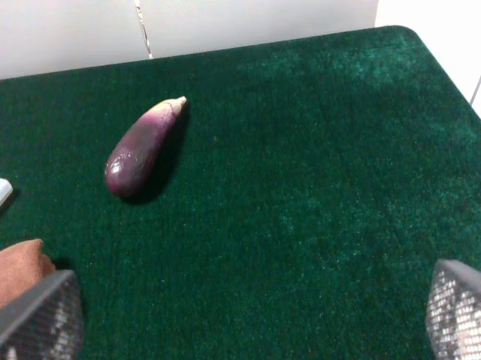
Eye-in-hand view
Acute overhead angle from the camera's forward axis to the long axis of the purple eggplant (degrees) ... 23
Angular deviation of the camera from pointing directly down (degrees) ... 42
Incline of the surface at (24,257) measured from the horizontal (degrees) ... 7
